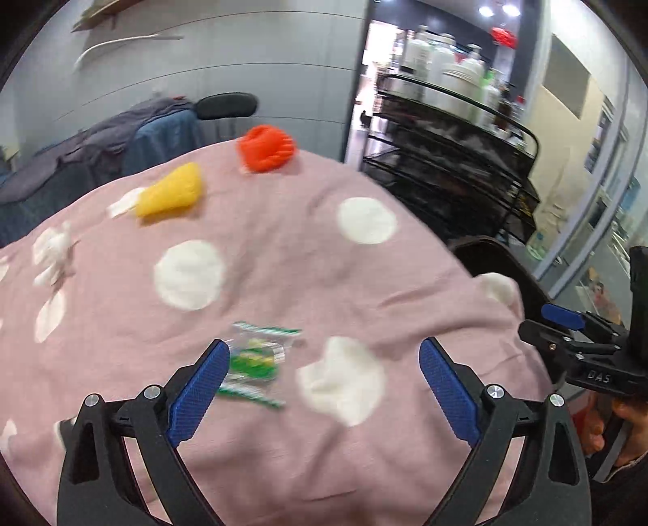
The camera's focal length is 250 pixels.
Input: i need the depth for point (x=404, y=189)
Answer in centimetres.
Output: approx. 73 cm
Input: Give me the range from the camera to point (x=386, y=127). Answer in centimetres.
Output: approx. 64 cm
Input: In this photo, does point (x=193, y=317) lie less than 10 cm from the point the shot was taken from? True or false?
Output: false
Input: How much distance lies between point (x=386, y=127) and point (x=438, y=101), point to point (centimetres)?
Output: approx. 19 cm
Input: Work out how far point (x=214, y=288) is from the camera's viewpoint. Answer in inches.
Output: approx. 8 in
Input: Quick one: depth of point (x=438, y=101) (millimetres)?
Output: approx. 516 mm
